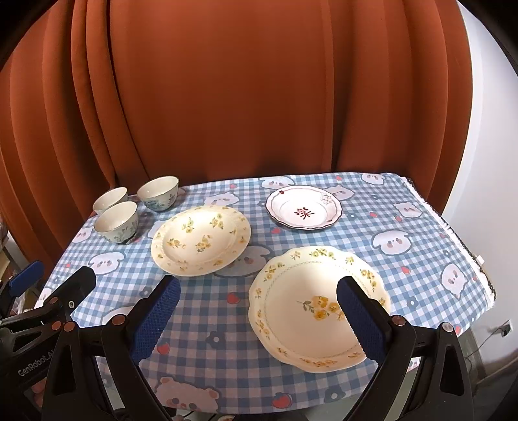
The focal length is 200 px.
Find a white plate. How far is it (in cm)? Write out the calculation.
Position in the image: (295, 206)
Endpoints: (266, 203), (341, 211)
Apparent size = √((341 - 266)² + (211 - 203)²) = 75 px
Physical size ≈ 17.4 cm
Distance from the camera = focal length · physical size / apparent size = 200 · 17.4 / 75 = 46.4 cm
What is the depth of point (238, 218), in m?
0.41
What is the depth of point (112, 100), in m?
0.38
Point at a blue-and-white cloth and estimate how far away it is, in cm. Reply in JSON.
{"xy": [209, 363], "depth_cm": 21.9}
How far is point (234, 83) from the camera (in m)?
0.43
